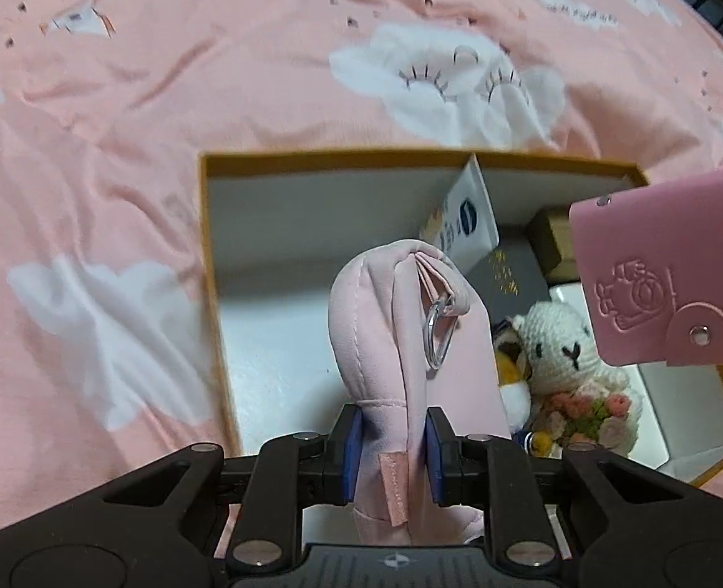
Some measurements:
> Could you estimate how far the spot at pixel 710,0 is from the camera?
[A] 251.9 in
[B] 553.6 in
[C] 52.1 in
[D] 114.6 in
D
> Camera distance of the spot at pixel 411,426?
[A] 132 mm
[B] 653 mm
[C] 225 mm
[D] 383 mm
A
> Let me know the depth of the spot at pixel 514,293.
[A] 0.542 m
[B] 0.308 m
B
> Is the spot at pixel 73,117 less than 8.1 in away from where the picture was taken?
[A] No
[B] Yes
A
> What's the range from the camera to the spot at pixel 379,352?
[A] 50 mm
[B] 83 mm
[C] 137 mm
C
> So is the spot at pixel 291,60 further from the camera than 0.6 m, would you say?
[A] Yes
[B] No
B
